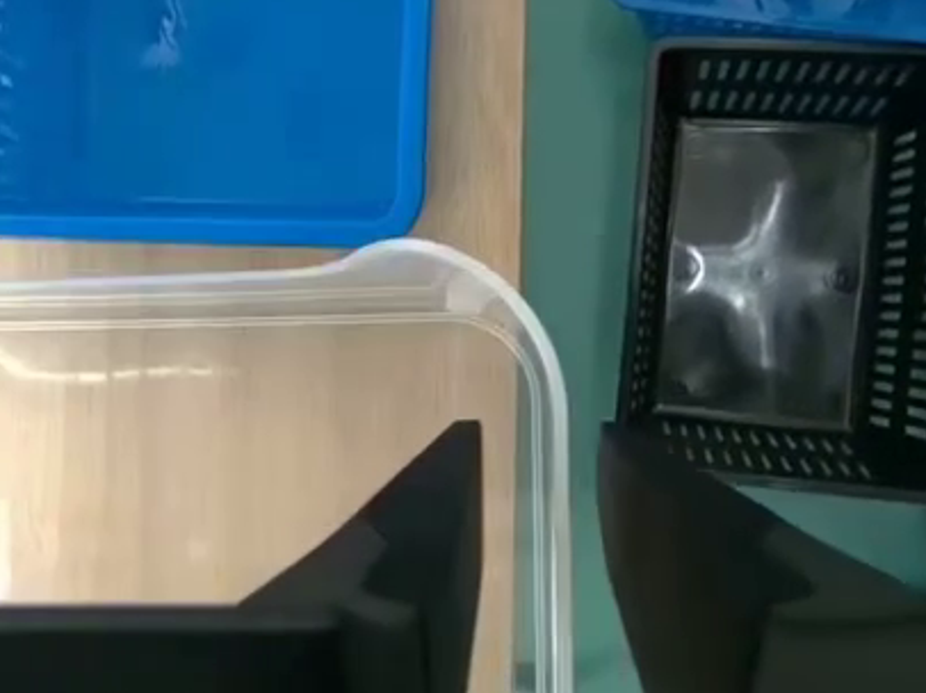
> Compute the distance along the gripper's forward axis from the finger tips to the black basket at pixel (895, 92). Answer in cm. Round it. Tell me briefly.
19 cm in the pointing direction.
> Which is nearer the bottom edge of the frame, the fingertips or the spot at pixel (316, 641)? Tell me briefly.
The spot at pixel (316, 641) is closer to the bottom edge than the fingertips.
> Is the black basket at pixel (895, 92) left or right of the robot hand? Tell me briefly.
Right, as far as I can tell.
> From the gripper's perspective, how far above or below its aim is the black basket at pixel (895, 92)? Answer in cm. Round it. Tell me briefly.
Jog 4 cm up.
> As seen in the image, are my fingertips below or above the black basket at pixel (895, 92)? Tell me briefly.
In the image, the fingertips are below the black basket at pixel (895, 92).
